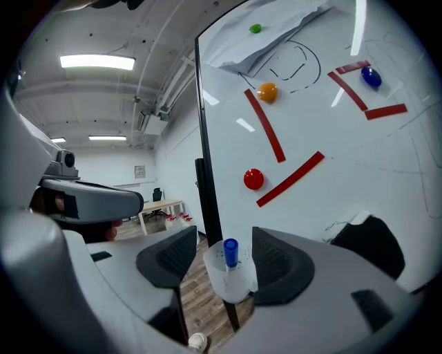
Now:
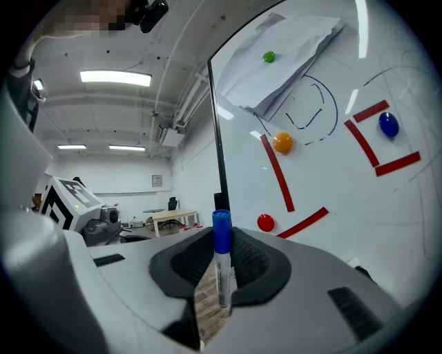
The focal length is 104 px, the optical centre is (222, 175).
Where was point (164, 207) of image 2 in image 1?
[149, 198]
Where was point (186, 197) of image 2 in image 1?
[170, 187]
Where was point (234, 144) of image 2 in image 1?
[217, 104]
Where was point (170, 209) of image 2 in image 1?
[155, 200]
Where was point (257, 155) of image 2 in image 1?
[241, 110]
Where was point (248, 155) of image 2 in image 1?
[231, 112]
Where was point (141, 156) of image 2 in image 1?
[123, 146]
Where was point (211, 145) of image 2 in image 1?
[196, 131]
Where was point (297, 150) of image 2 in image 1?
[282, 98]
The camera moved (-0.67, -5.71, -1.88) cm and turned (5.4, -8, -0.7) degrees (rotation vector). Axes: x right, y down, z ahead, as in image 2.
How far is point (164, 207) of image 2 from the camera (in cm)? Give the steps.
Match in image 1: (149, 198)
Lens distortion: too large to triangulate
Depth ≈ 419.7 cm
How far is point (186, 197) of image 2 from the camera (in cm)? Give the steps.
Match in image 1: (170, 187)
Lens distortion: small
Corrected for the turn = (170, 187) rotated by (-5.4, 8, 0.7) degrees = (186, 196)
Disparity in y = 196 − 197 = -1 px, too small to triangulate
Depth ≈ 317.6 cm
